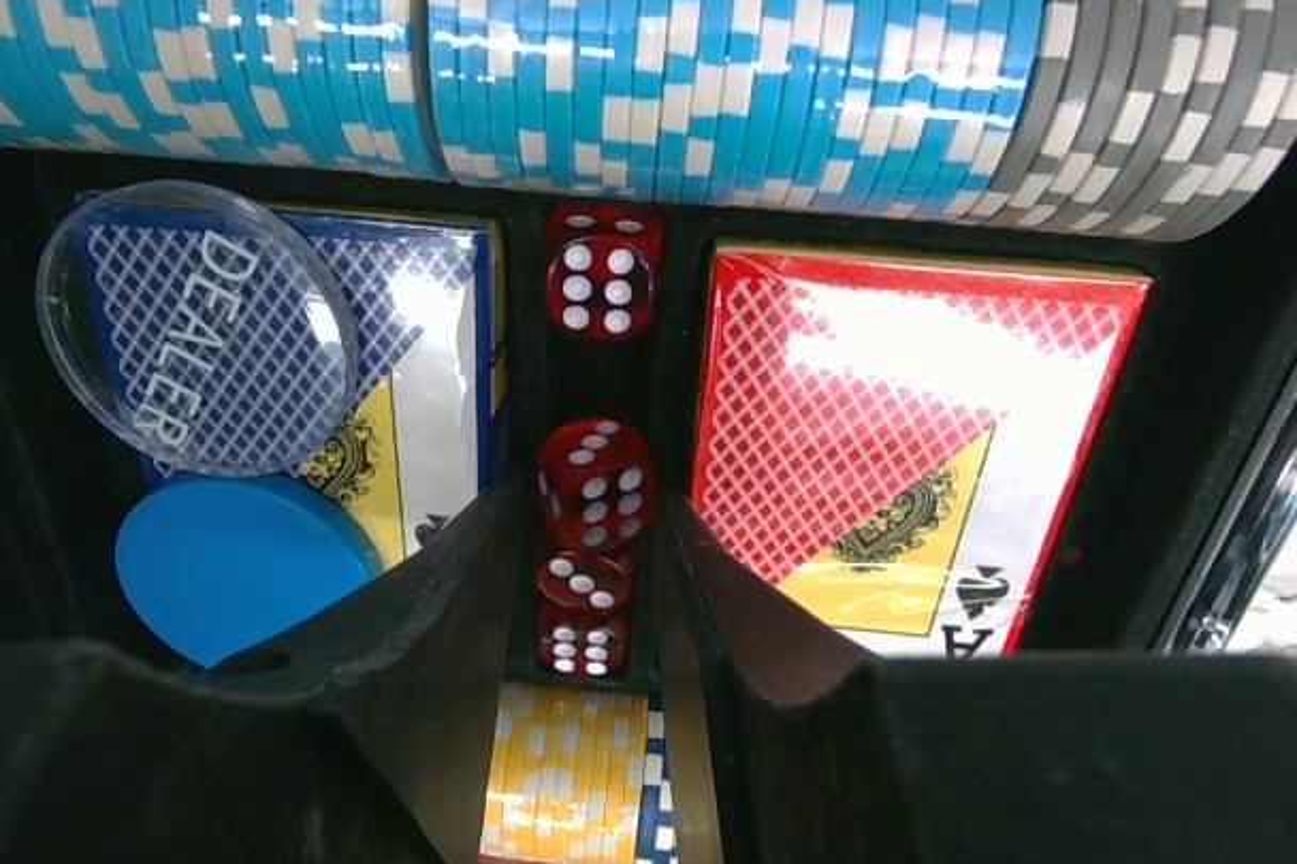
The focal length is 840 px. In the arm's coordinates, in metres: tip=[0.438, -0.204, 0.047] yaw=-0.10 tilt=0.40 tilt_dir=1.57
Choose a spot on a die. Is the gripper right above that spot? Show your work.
Die: pixel (598, 489)
Going straight down, the gripper lands at: (584, 508)
Error right in the picture ≈ 0.003 m
Error up in the picture ≈ 0.005 m
Picture right, in the arm's axes = (cos(yaw), sin(yaw)) = (cos(-0.10), sin(-0.10)) = (0.995, -0.100)
Picture up, in the arm's axes = (-sin(yaw), cos(yaw)) = (0.100, 0.995)
Move = error right × picture right + error up × picture up = 0.003 × (0.995, -0.100) + 0.005 × (0.100, 0.995) = (0.003, 0.005) m
Goal = tip + move = (0.438, -0.204) + (0.003, 0.005) = (0.441, -0.199) m
Length of the move = √(0.003² + 0.005²) = 0.006 m
Lined up (within 0.02 m)? 0.006 < 0.02, so yes
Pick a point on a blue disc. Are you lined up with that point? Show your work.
Blue disc: pixel (227, 562)
Going straight down, the gripper lands at: (584, 508)
Error right in the picture ≈ -0.065 m
Error up in the picture ≈ -0.011 m
Picture right, in the arm's axes = (cos(yaw), sin(yaw)) = (cos(-0.10), sin(-0.10)) = (0.995, -0.100)
Picture up, in the arm's axes = (-sin(yaw), cos(yaw)) = (0.100, 0.995)
Move = error right × picture right + error up × picture up = -0.065 × (0.995, -0.100) + (-0.011) × (0.100, 0.995) = (-0.066, -0.004) m
Goal = tip + move = (0.438, -0.204) + (-0.066, -0.004) = (0.372, -0.208) m
Length of the move = √((-0.066)² + (-0.004)²) = 0.066 m
Lined up (within 0.02 m)? 0.066 ≥ 0.02, so no
